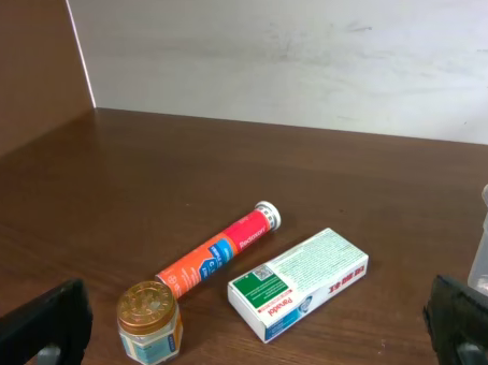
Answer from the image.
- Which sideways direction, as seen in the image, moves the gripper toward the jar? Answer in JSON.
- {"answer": "left"}
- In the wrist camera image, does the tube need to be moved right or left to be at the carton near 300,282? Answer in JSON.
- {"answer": "right"}
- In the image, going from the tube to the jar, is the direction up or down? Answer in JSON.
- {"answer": "down"}
